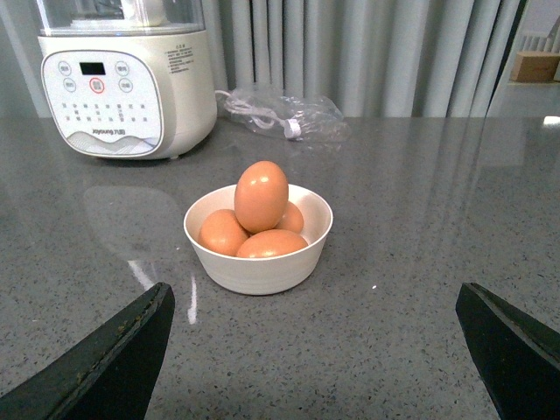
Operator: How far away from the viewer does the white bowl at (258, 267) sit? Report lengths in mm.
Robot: Close to 235 mm.
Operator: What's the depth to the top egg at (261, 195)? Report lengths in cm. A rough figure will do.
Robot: Approximately 26 cm.
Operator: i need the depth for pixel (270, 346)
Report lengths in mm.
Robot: It's 227 mm away.
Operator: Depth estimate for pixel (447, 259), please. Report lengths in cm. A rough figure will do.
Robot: Pixel (447, 259) sits about 30 cm away.
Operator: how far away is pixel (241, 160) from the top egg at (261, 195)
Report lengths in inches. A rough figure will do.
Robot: 10 in or so.
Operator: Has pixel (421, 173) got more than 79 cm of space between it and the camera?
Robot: No.
